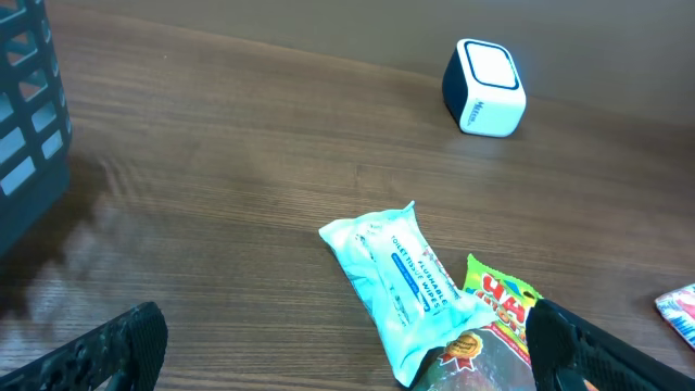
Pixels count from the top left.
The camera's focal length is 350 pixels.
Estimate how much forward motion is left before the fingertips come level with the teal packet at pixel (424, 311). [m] 0.095m
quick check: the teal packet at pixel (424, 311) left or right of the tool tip Right
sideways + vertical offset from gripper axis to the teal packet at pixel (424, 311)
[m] 0.048m right, then 0.089m down
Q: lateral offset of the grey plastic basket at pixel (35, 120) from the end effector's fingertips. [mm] 194mm left
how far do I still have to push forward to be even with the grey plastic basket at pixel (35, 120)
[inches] 5.6in
